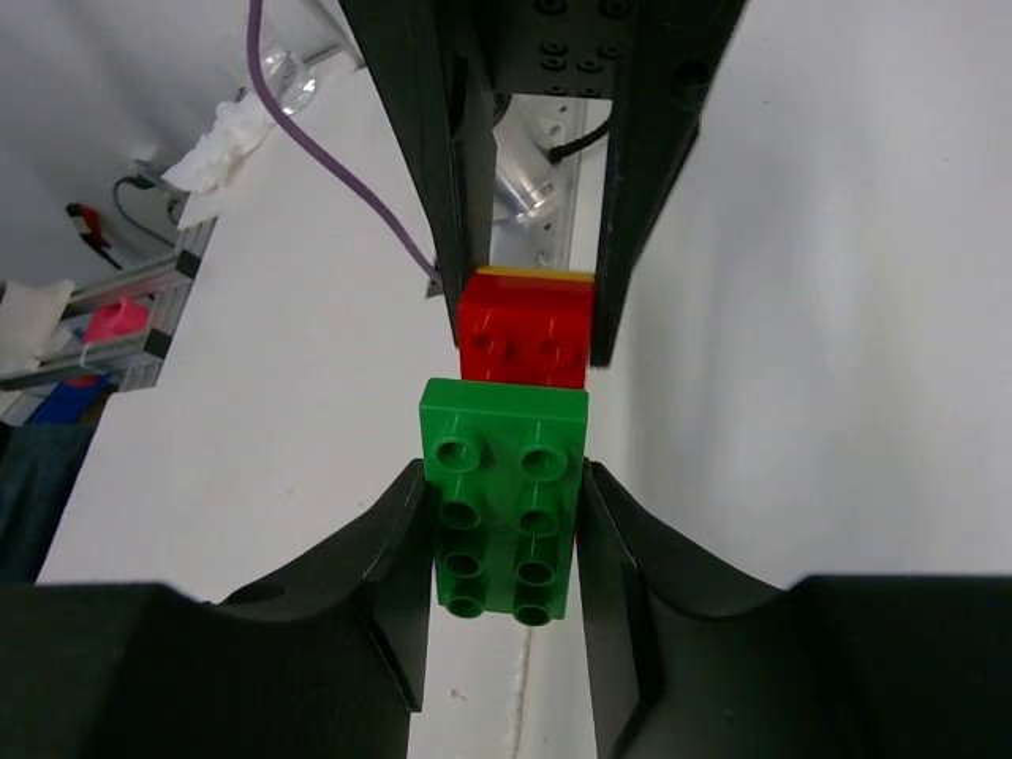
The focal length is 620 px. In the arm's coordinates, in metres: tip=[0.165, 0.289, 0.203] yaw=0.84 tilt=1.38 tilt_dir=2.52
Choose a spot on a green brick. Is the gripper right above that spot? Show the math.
Green brick: at (503, 443)
Spot straight below the gripper: (505, 477)
Offset right in the image ~ 0.015 m
Offset up in the image ~ -0.005 m (measured parallel to the ground, though from here the point appears above the landing spot)
Image right, in the arm's axes = (cos(yaw), sin(yaw)) = (cos(0.84), sin(0.84)) = (0.667, 0.745)
Image up, in the arm's axes = (-sin(yaw), cos(yaw)) = (-0.745, 0.667)
Move = offset right * image right + offset up * image up = 0.015 * (0.667, 0.745) + (-0.005) * (-0.745, 0.667) = (0.014, 0.008) m
New position = tip + move = (0.165, 0.289) + (0.014, 0.008) = (0.179, 0.297) m
Distance to move = sqrt(0.014**2 + 0.008**2) = 0.016 m
Lined up (within 0.02 m)? 0.016 < 0.02, so yes
